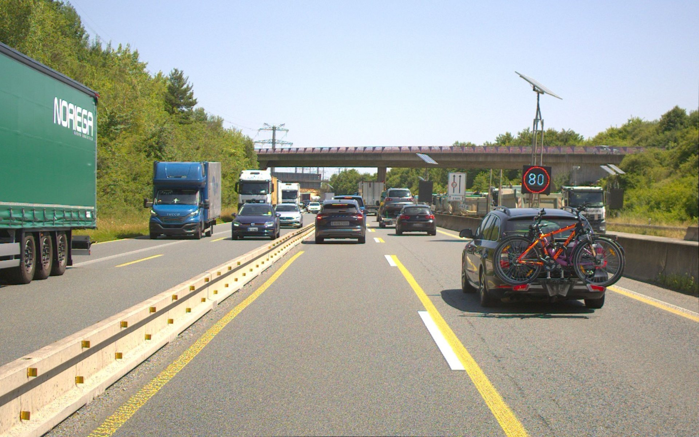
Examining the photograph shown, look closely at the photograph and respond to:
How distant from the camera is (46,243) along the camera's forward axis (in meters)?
22.9

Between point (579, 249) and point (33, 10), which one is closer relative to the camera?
point (579, 249)

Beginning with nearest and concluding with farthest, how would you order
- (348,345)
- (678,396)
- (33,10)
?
(678,396), (348,345), (33,10)

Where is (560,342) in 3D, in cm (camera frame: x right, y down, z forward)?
(236, 141, 1378)

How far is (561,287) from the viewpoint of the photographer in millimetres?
16014

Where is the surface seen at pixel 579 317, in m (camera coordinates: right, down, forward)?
(3.08, 1.36, 16.53)

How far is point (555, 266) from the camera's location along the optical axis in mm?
16072

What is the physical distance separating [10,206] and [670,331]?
10809mm

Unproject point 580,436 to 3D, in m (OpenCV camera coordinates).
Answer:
(1.58, 1.49, 8.43)

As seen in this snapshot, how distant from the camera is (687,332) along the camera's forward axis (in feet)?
49.0

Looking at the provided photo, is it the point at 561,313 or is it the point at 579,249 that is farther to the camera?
the point at 561,313

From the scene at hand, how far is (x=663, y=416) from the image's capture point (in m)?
9.08

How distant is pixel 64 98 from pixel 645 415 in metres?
17.0

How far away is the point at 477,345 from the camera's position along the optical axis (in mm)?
13381

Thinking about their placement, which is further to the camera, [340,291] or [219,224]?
[219,224]

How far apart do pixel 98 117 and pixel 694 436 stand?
20466mm

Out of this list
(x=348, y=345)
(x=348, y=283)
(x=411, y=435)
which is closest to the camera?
(x=411, y=435)

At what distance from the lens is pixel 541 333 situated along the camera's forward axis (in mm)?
14616

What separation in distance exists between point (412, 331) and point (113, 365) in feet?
17.1

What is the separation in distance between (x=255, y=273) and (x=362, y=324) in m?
7.49

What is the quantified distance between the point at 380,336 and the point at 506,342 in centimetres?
140

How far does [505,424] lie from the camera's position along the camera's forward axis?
8610 mm

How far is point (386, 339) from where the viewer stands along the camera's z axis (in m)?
13.7
